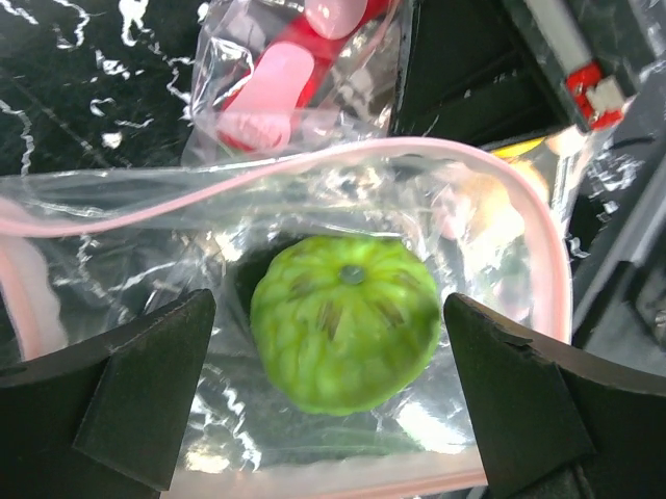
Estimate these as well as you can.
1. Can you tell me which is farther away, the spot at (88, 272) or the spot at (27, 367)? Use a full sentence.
Looking at the spot at (88, 272) and the spot at (27, 367), the one further back is the spot at (88, 272).
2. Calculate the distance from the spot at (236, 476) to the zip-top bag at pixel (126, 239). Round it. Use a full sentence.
The 3D distance between the spot at (236, 476) and the zip-top bag at pixel (126, 239) comes to 12 cm.
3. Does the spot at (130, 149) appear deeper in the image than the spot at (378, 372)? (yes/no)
yes
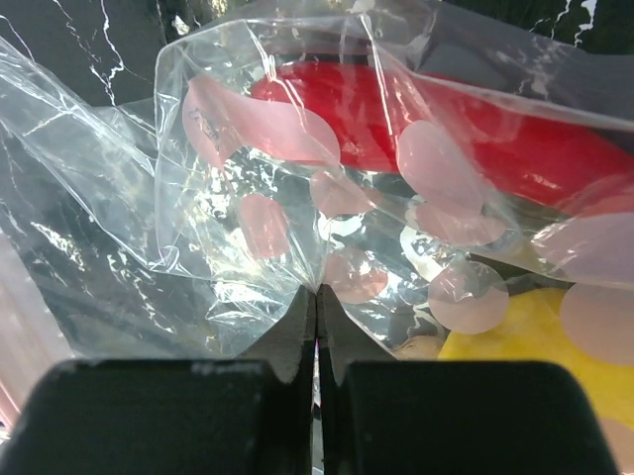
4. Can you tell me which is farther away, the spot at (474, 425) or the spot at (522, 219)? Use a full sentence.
Looking at the spot at (474, 425) and the spot at (522, 219), the one further back is the spot at (522, 219).
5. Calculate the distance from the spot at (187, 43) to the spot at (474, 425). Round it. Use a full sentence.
The 3D distance between the spot at (187, 43) and the spot at (474, 425) comes to 16 cm.
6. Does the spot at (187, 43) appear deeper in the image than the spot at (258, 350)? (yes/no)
yes
